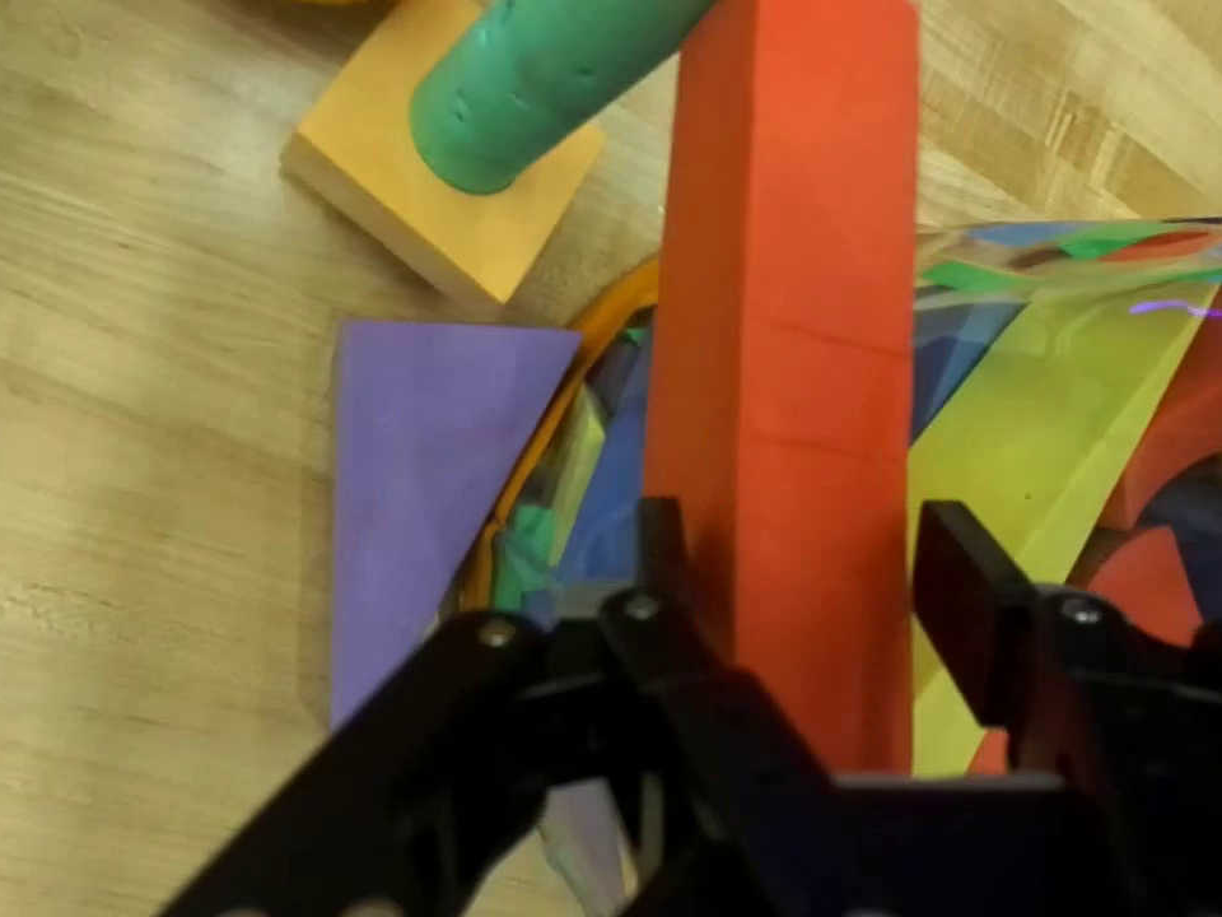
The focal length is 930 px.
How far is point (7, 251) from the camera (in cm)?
27.5
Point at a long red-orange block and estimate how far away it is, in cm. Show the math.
Location: (787, 250)
Opposite edges: (651, 382), (907, 385)
Size in pixels = √((907 − 651)² + (385 − 382)²) = 256 px
True size ≈ 5.0 cm
Depth = focal length × true size ÷ size in pixels = 930 × 5.0 ÷ 256 = 18.2 cm
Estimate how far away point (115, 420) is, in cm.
29.4
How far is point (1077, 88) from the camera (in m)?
0.403
